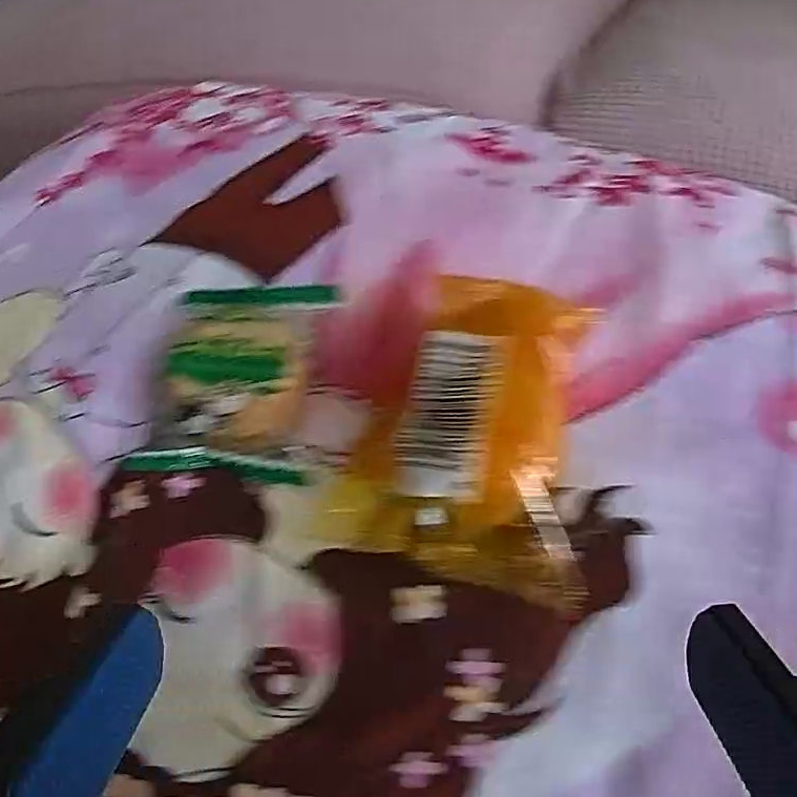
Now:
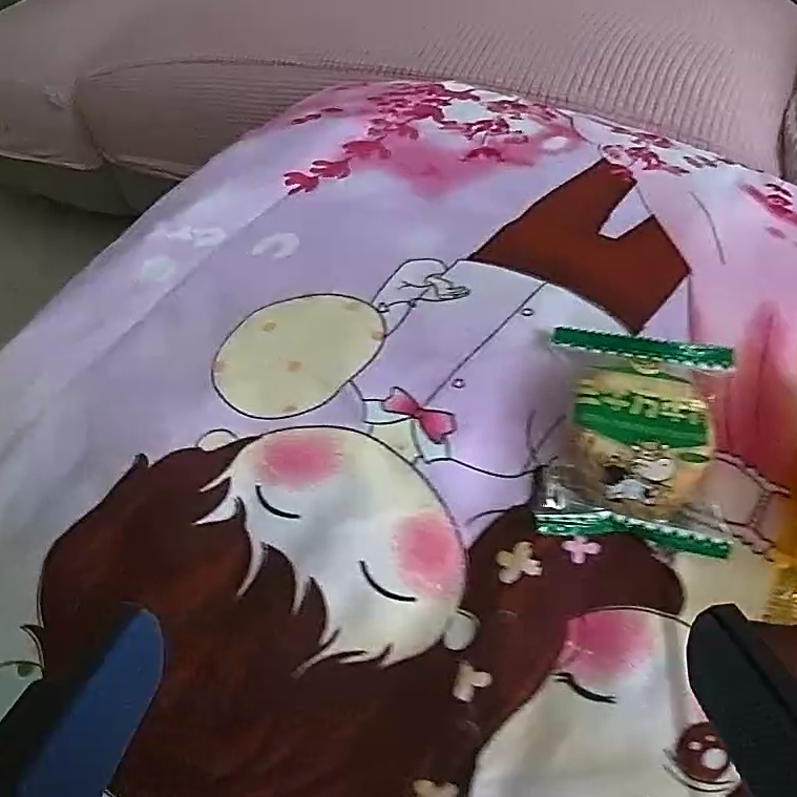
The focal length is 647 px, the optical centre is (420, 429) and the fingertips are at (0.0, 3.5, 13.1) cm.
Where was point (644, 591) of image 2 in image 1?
[231, 521]
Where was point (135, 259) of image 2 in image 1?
out of view
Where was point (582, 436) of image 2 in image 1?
[170, 381]
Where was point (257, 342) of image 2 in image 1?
out of view
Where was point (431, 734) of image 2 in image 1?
[51, 647]
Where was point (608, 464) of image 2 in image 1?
[184, 404]
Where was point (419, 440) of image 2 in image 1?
[65, 401]
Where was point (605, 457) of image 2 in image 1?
[183, 397]
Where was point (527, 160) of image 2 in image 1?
[234, 145]
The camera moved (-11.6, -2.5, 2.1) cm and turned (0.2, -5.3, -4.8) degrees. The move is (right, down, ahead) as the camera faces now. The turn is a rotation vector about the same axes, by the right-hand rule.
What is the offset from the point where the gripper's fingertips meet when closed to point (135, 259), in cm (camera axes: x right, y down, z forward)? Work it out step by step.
Same point in image 1: out of view, so can't triangulate
Estimated depth ≈ 29.2 cm
Right of the camera ≈ -14.2 cm
Down from the camera ≈ -8.4 cm
From the fingertips = (right, down, depth) - fingertips = (-14.2, -8.4, 29.2) - (0.0, 3.5, 13.1) = (-14.2, -11.9, 16.1) cm
Would closing now pinch that exact spot? no
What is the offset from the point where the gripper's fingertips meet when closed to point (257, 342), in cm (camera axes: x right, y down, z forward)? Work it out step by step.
Same point in image 1: out of view, so can't triangulate
Estimated depth ≈ 24.9 cm
Right of the camera ≈ -6.5 cm
Down from the camera ≈ -3.4 cm
From the fingertips = (right, down, depth) - fingertips = (-6.5, -3.4, 24.9) - (0.0, 3.5, 13.1) = (-6.5, -6.9, 11.8) cm
Would closing now pinch that exact spot? no
